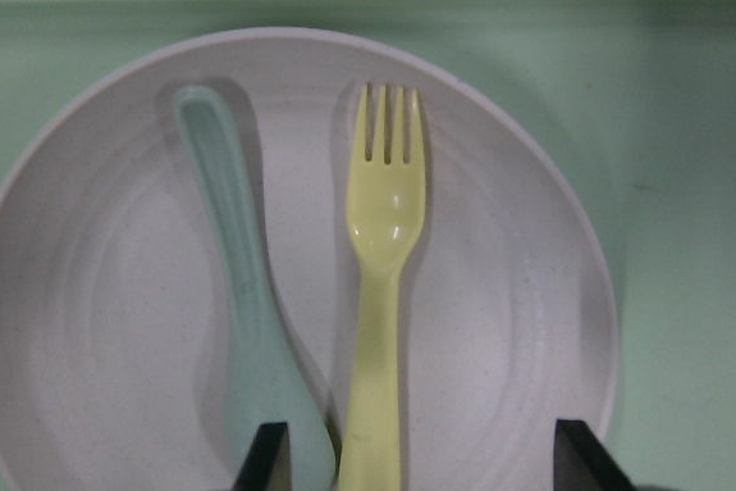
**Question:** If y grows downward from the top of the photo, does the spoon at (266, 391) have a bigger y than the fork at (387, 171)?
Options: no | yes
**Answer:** yes

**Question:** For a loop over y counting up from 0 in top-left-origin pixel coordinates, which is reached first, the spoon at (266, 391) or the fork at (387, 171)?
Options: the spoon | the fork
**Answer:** the fork

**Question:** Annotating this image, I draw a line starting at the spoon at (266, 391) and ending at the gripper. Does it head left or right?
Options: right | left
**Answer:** right

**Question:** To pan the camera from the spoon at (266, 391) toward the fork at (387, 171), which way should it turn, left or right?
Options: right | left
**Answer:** right

